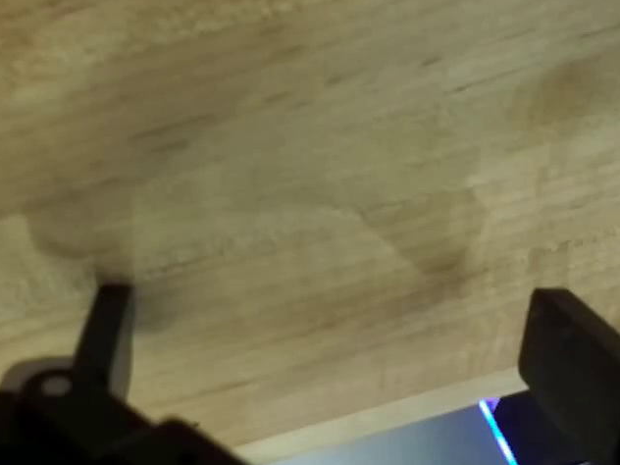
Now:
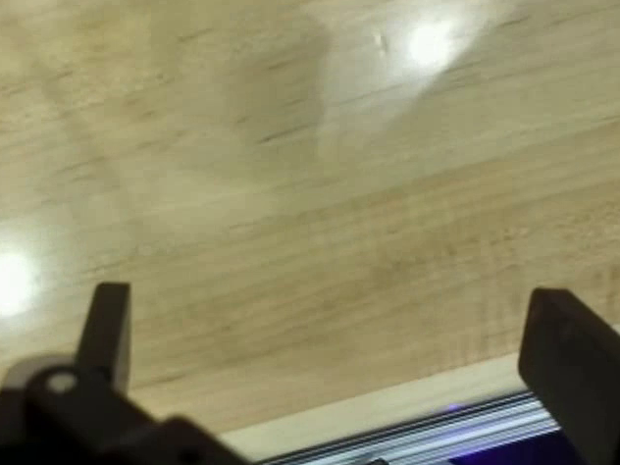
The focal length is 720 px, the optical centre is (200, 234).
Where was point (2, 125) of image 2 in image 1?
[49, 63]
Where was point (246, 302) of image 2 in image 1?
[365, 295]
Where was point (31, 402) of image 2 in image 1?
on the gripper
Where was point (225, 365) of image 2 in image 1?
[316, 363]
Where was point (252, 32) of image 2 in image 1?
out of view
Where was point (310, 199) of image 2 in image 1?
[494, 168]
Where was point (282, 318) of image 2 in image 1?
[403, 309]
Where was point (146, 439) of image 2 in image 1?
on the gripper
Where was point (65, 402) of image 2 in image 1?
on the gripper
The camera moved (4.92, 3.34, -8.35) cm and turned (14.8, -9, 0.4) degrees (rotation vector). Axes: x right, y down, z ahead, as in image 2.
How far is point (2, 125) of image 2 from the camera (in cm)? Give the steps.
In image 1: (49, 63)
Lens distortion: small
Corrected for the turn = (49, 63) rotated by (-14.8, 9, -0.4) degrees = (167, 255)
Parallax in x = 167 − 2 = 165 px
Pixels from centre = 167 − 200 = -33 px
Depth = (focal length × move right − pixels from centre × move ahead) ÷ parallax = (720 × 4.92 − (-33) × (-8.35)) ÷ 165 = (3542.4 − 275.55) ÷ 165 = 3266.85 ÷ 165 = 19.8 cm
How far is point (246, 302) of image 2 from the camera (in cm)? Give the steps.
In image 1: (365, 295)
Lens distortion: small
Corrected for the turn = (365, 295) rotated by (-14.8, 9, -0.4) degrees = (505, 498)
Parallax in x = 505 − 246 = 259 px
Pixels from centre = 505 − 200 = 305 px
Depth = (focal length × move right − pixels from centre × move ahead) ÷ parallax = (720 × 4.92 − 305 × (-8.35)) ÷ 259 = (3542.4 − (-2546.75)) ÷ 259 = 6089.15 ÷ 259 = 23.5 cm
